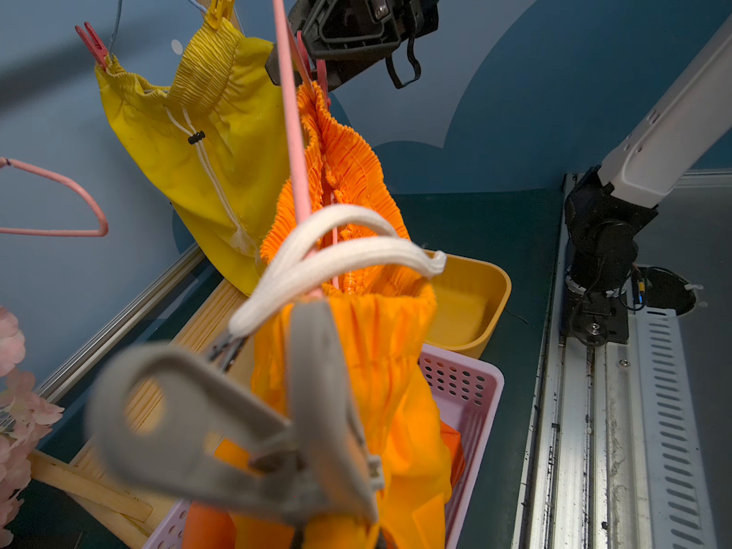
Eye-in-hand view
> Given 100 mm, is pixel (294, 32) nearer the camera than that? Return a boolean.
false
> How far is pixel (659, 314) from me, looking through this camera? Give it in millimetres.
approx. 442 mm
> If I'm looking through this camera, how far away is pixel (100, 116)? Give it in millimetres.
approx. 512 mm
